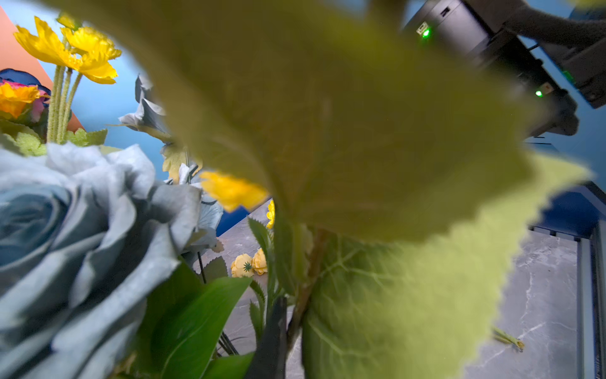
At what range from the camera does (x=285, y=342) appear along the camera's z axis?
69 mm

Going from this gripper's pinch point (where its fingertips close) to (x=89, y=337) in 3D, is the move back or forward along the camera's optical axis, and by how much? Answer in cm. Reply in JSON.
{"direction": "back", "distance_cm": 4.0}

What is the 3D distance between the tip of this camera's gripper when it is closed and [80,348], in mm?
70

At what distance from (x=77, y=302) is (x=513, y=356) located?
45.5 centimetres

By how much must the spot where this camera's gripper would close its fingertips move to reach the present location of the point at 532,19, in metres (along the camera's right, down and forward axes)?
(0.154, -0.152, 0.042)

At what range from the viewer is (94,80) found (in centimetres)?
22.5

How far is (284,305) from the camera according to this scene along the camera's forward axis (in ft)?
0.282

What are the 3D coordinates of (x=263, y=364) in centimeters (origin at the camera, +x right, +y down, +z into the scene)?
(-0.9, 4.8, 6.0)

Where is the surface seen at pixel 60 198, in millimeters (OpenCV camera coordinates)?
(-73, 4, 65)

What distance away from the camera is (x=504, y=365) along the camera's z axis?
0.912ft

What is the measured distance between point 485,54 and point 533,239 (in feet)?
1.493

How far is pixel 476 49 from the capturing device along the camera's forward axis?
15.3 cm

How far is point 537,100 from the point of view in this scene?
151 millimetres

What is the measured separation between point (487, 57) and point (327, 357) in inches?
8.12

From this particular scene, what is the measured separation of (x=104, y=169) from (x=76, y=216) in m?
0.021

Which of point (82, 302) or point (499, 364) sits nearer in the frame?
point (82, 302)

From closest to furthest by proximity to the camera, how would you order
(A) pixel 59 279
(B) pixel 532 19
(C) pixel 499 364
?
(A) pixel 59 279 → (B) pixel 532 19 → (C) pixel 499 364

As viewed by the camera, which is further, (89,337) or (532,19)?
(532,19)

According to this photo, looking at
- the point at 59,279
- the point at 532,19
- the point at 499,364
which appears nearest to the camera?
the point at 59,279

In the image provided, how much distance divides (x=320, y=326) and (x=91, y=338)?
6.2cm

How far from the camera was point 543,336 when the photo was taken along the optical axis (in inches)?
11.48

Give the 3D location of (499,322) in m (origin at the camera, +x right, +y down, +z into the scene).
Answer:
(0.303, 0.191, 0.316)

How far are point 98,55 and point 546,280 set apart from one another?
68.7 cm

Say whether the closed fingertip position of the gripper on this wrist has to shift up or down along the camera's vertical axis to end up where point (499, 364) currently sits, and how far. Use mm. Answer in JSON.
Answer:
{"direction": "down", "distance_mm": 170}

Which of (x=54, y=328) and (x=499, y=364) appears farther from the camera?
(x=499, y=364)

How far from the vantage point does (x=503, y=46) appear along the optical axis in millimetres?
147

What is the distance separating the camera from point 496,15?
144 millimetres
